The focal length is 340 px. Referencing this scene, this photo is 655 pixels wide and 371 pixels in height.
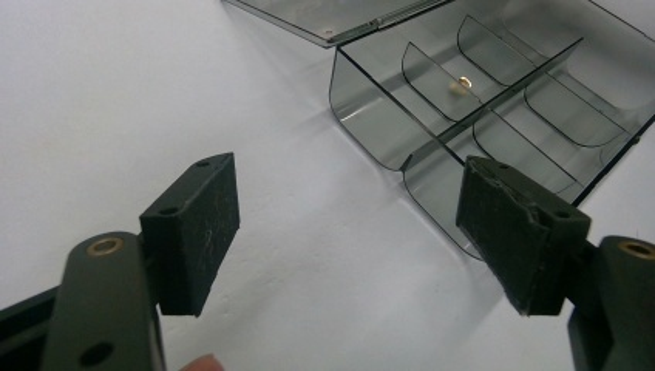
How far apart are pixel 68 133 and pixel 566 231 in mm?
209

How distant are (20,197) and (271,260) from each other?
0.383ft

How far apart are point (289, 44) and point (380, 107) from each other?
0.329 ft

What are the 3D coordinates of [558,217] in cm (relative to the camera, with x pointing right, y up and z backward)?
(4.9, -0.7, -7.1)

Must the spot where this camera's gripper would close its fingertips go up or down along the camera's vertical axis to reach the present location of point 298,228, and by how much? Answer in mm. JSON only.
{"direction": "down", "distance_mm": 25}

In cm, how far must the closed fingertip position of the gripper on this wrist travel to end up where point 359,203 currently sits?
6.6

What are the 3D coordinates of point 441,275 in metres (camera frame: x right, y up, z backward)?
(0.054, -0.043, -0.159)

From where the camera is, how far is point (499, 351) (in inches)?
5.74

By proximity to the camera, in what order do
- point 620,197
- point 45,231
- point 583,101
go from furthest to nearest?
point 583,101
point 620,197
point 45,231

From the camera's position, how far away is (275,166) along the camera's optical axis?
0.575ft

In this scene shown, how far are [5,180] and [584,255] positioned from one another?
8.63 inches

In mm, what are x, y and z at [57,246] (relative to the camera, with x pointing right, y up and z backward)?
(-115, -26, -142)

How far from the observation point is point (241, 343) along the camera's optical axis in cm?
13.3

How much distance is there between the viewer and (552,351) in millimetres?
149

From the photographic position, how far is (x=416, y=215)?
0.567 feet

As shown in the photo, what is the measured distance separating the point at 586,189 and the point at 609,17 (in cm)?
14.4

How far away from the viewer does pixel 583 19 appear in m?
0.222

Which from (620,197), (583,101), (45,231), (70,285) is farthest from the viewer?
(583,101)

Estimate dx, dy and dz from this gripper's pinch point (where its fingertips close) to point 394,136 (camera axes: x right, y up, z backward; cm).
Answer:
(2.8, 1.9, -5.4)

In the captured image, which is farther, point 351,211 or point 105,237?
point 351,211

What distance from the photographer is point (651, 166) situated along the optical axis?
0.719 feet

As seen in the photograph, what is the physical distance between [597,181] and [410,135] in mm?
83

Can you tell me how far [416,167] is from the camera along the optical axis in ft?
0.527

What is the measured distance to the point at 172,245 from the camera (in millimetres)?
73

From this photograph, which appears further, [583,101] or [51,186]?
[583,101]

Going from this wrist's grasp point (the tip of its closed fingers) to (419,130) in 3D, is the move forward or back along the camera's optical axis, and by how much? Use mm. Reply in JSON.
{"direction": "forward", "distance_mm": 37}
